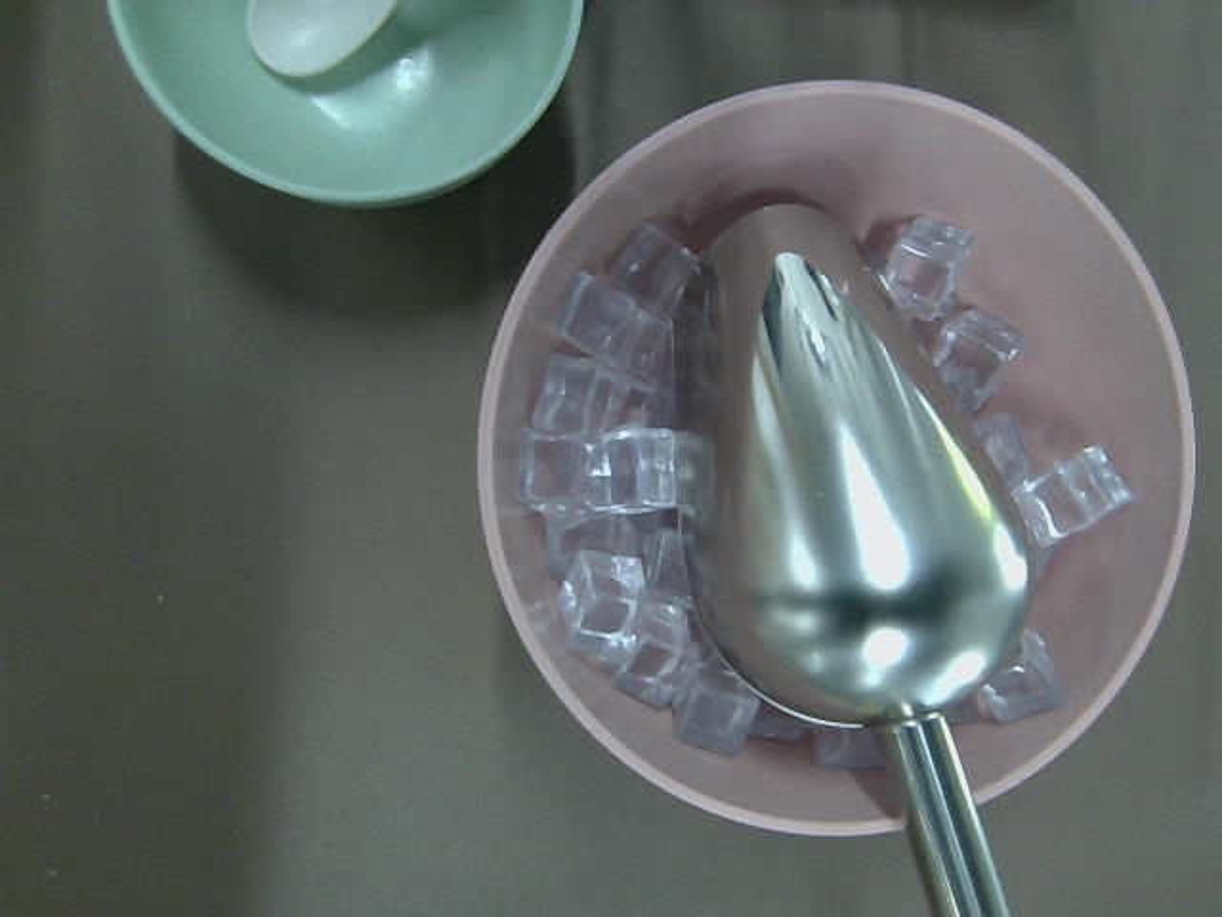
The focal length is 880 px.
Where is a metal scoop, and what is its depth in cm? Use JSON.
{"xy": [854, 545], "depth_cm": 23.1}
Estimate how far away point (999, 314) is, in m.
0.296
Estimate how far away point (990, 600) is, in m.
0.229
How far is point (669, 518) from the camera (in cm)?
26.6
